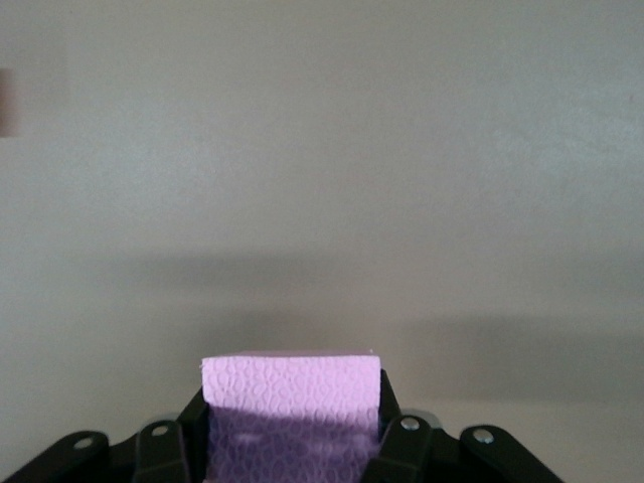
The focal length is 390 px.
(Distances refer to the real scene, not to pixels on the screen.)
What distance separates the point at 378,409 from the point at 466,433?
29 mm

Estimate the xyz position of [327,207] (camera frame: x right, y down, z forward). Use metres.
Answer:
(0.002, -0.029, 0.316)

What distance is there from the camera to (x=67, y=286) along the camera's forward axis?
1.217 ft

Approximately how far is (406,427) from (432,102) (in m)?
0.249

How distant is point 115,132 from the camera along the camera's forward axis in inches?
13.55

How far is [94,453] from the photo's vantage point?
10.0cm

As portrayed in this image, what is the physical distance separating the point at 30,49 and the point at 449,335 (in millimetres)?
444

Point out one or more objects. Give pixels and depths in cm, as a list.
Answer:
- pink block [292,387]: 12.3 cm

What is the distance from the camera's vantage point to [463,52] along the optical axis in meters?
0.286

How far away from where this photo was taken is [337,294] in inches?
12.67

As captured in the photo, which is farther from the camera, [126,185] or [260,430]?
[126,185]

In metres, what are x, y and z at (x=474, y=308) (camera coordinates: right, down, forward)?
(0.118, 0.051, 0.305)

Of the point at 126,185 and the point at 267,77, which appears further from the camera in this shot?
the point at 126,185

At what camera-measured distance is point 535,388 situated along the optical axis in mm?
303

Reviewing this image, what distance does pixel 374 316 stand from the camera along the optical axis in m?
0.319

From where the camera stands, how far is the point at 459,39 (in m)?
0.286

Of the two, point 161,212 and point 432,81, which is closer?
point 432,81

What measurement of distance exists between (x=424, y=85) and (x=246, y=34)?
0.488 ft
